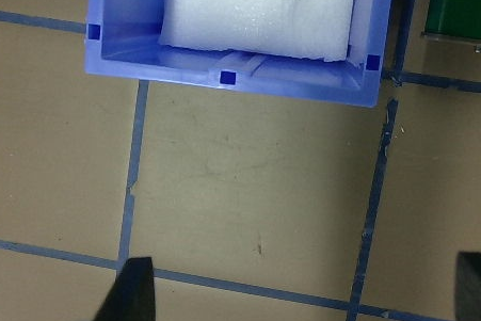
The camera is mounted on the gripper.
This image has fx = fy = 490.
[INFO] distance, fingertips to the white foam liner at (260, 1) (centimeters): 30.1
[INFO] blue bin position in the image: (226, 75)
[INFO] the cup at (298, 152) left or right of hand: Cup not visible.
